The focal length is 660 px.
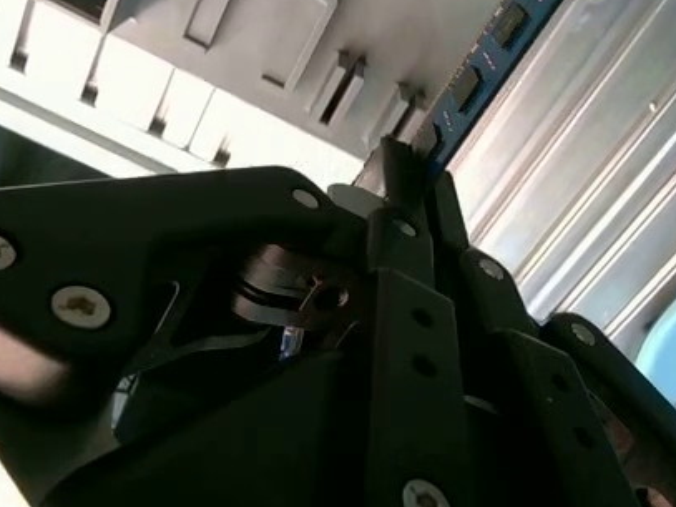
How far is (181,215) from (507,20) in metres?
0.090

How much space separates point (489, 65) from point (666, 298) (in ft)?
1.091

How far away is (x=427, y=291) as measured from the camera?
0.340ft

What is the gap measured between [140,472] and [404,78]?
0.309m

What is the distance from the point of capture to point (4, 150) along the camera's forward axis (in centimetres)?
128.2

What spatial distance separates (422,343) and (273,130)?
0.297 m

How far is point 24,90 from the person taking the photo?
370 mm

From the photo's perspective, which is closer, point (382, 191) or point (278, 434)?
point (278, 434)

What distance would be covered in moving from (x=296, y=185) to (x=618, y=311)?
1.207 feet

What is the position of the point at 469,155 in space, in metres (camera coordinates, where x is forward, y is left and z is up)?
(0.375, -0.075, 0.056)

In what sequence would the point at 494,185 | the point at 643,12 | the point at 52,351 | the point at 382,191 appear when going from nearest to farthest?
the point at 52,351
the point at 382,191
the point at 643,12
the point at 494,185

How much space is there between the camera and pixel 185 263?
9.8 cm

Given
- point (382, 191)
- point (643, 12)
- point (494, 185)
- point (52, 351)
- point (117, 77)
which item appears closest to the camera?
point (52, 351)

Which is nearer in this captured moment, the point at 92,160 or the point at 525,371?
the point at 525,371

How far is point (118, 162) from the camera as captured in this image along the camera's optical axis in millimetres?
387

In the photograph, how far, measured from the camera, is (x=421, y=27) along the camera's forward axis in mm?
332

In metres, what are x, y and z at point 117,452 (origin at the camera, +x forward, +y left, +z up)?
(0.068, 0.022, -0.020)

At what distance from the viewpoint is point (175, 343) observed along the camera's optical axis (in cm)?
10.4

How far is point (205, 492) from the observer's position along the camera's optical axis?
0.066 meters

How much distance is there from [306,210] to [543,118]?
0.282 meters

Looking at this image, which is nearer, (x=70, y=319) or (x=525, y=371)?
(x=70, y=319)

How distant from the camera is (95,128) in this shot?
38.0 centimetres

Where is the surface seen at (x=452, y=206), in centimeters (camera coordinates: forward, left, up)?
(14.9, -2.6, 1.1)
